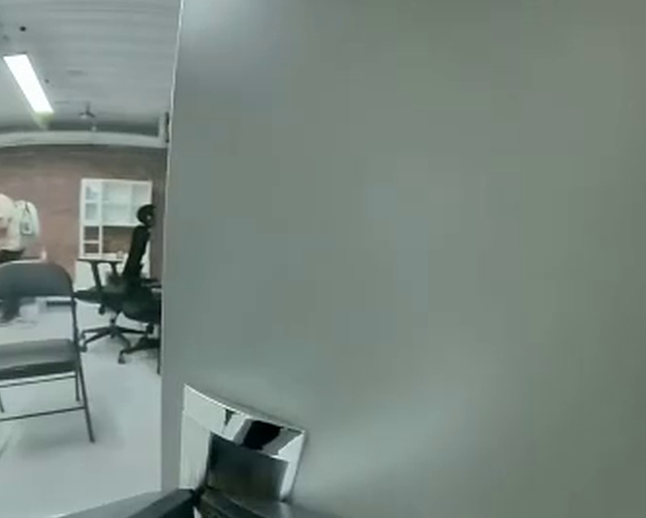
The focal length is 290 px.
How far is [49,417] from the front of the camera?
86.0cm

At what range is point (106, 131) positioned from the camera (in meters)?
3.517

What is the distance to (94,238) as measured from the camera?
135.55 inches

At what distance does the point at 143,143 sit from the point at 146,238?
2539 mm

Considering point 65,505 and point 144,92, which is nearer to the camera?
point 65,505

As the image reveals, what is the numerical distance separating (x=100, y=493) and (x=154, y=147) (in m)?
4.563

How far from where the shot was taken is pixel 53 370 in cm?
70.3

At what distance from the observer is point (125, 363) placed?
169.8 cm

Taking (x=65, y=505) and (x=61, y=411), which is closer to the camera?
(x=65, y=505)

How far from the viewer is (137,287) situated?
210.3cm

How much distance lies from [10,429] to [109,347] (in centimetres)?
129.1

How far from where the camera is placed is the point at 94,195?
11.306ft

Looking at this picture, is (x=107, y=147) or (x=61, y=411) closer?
(x=61, y=411)

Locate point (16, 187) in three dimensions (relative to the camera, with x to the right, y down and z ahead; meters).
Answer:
(-4.042, -1.398, 2.787)

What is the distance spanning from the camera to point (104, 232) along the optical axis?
352.7cm

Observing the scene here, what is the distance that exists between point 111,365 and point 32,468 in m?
1.147

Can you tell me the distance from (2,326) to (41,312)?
80.4 centimetres

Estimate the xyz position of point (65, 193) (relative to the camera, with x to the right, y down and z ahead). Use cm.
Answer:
(-344.3, -120.5, 321.1)

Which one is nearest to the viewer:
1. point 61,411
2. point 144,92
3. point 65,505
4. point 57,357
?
point 65,505

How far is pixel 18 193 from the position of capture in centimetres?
280.6

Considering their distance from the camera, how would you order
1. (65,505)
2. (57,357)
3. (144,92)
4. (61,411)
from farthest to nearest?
1. (144,92)
2. (61,411)
3. (57,357)
4. (65,505)

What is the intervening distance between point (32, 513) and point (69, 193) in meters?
4.305

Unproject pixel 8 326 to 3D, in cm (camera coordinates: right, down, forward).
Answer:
(-336.5, 50.6, 195.8)
